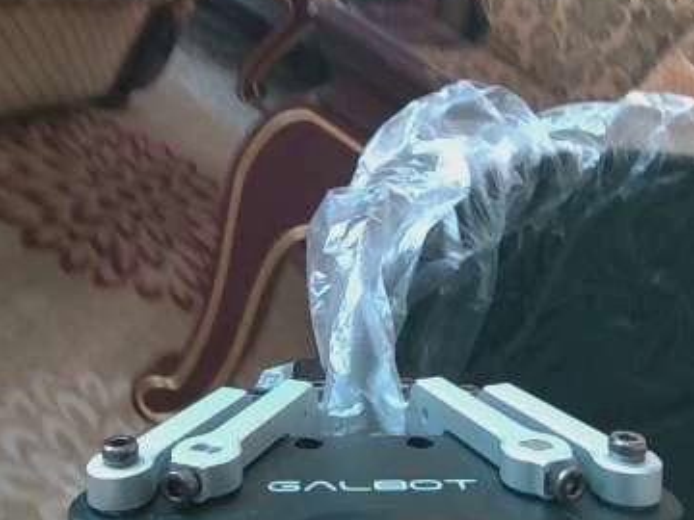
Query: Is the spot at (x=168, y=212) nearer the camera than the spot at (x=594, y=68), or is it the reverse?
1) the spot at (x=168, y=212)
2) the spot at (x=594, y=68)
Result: 1
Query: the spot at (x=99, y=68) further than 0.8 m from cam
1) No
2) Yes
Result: 2
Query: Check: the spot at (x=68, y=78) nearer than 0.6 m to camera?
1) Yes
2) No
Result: 2
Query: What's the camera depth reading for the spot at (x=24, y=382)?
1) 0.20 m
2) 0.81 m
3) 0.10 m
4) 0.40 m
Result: 2
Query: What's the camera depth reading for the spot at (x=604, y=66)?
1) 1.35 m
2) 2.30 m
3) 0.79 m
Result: 2
